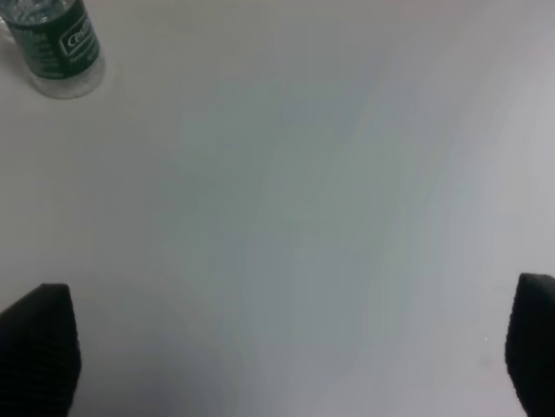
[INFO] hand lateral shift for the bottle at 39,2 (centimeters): left 16.2
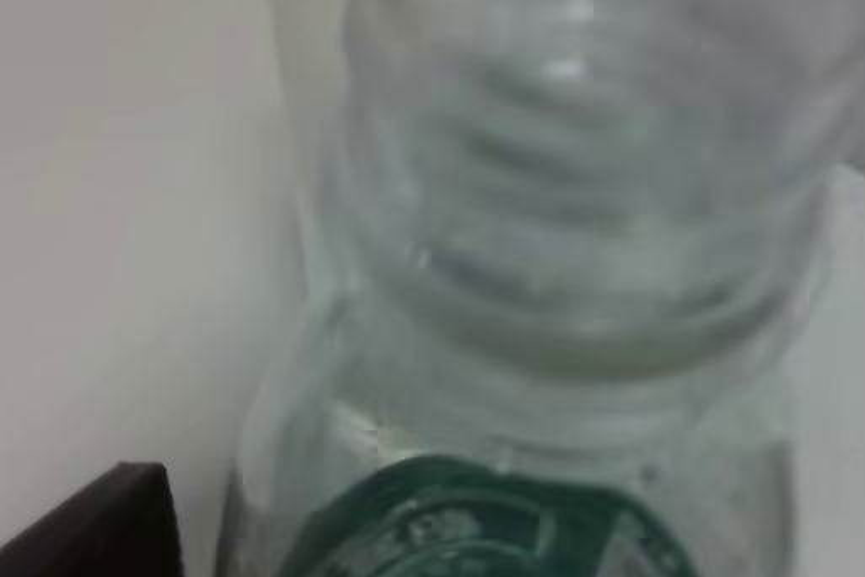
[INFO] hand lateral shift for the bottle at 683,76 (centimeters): right 4.6
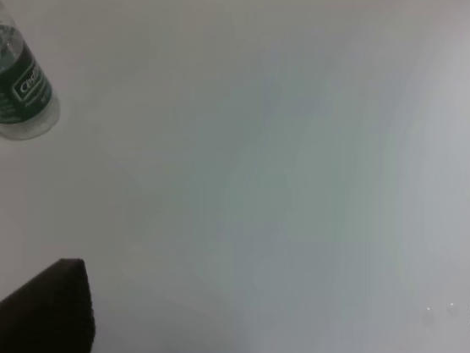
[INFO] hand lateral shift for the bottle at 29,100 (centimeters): left 19.5
